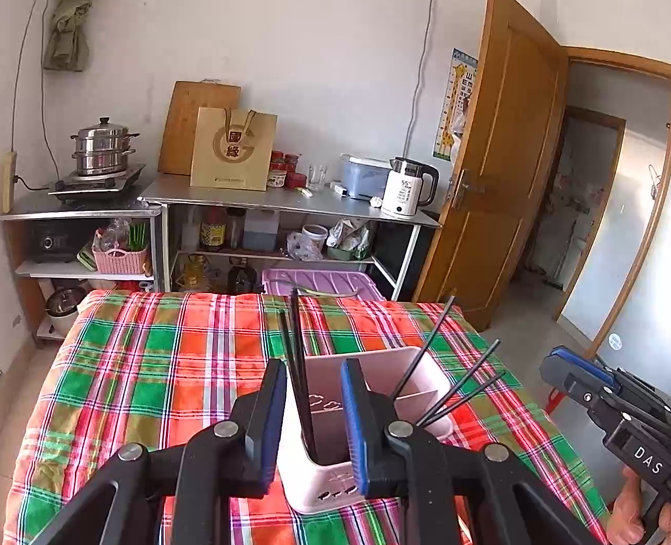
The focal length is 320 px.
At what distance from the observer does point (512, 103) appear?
1.18 meters

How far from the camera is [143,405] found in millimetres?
311

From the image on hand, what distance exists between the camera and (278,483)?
278 mm

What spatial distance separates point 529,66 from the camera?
43.72 inches

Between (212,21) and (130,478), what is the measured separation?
1.62 metres

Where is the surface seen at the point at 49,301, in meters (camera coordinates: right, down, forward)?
(-1.286, 0.114, 0.995)

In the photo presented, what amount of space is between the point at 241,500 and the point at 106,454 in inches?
6.24

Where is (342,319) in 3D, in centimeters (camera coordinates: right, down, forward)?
(1.3, 8.6, 57.4)

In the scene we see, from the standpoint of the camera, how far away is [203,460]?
6.0cm

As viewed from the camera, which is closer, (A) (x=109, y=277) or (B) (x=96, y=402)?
(B) (x=96, y=402)

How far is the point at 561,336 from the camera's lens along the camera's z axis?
2.23m

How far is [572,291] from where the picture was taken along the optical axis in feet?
7.68

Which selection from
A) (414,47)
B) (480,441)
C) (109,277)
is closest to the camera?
(480,441)

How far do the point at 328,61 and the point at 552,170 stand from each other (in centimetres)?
272.0

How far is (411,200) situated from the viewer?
1240mm

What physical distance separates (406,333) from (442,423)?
12.31 inches

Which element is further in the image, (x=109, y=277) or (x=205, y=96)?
(x=205, y=96)

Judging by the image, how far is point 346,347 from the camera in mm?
514

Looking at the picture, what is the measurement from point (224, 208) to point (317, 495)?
1.32 meters

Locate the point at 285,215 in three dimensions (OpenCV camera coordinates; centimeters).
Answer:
(-24.5, -28.1, 154.5)

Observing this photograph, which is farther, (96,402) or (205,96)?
(205,96)

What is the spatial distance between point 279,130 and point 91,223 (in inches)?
36.75

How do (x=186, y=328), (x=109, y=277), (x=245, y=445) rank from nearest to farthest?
(x=245, y=445)
(x=186, y=328)
(x=109, y=277)
